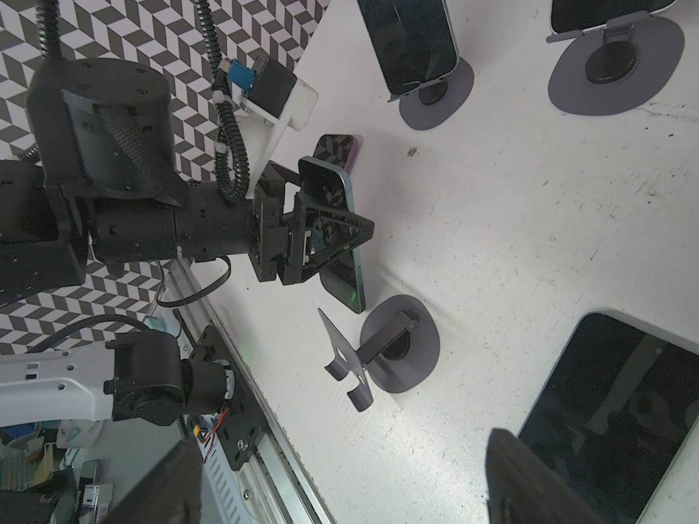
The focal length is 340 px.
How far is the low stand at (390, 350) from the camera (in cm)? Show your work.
True size ≈ 10.0 cm
Edges: (332, 361), (439, 342)
Size in pixels = √((439 − 332)² + (361 − 342)²) = 109 px
Depth = focal length × true size / size in pixels = 340 × 10.0 / 109 = 31.2 cm
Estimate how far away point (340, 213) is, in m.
0.284
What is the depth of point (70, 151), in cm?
19.9
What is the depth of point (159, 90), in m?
0.203
